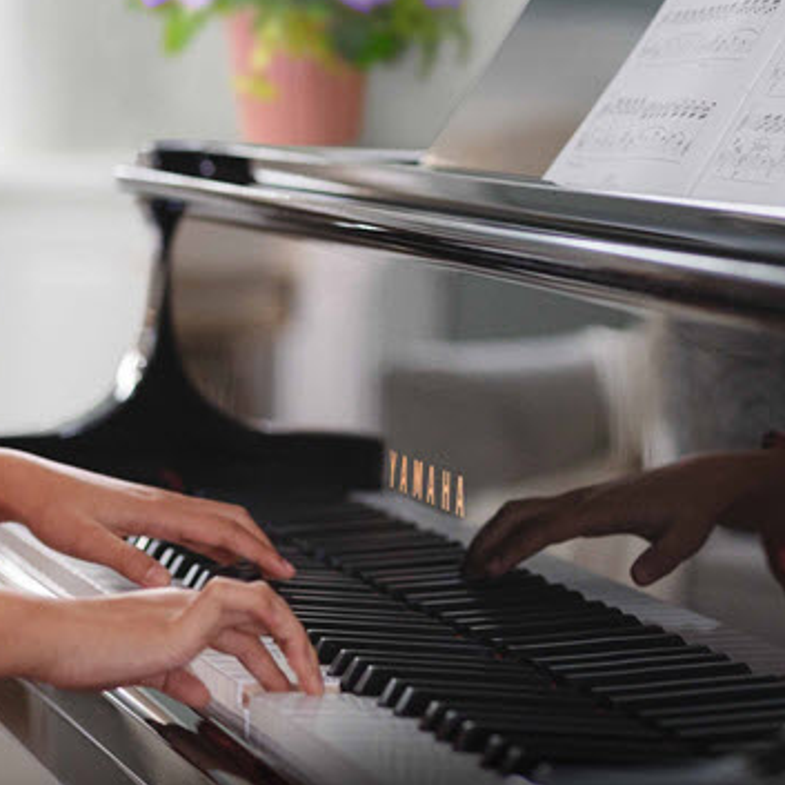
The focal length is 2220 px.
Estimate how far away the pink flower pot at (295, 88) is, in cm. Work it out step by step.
Endpoints: (231, 80), (366, 80)
Real size ≈ 25.1 cm
Size in the image = 366 - 231 = 135 px
Depth = focal length × real size / size in the image = 2220 × 25.1 / 135 = 412.8 cm
